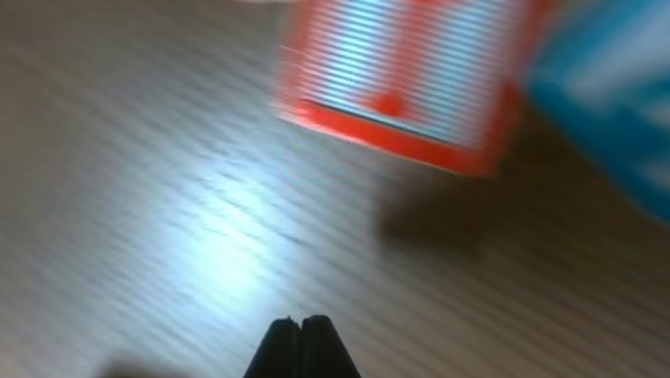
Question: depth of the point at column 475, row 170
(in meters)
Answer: About 0.075 m.

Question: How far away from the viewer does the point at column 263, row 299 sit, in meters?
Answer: About 0.128 m.

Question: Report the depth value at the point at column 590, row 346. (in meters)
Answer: About 0.114 m.

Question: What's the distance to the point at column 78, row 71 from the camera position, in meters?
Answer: About 0.118 m.

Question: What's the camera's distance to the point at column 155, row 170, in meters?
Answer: About 0.123 m.

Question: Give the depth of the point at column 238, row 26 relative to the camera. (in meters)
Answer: About 0.106 m.

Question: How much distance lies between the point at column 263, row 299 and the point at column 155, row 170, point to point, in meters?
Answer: About 0.041 m.

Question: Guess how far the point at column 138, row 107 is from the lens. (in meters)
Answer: About 0.118 m.

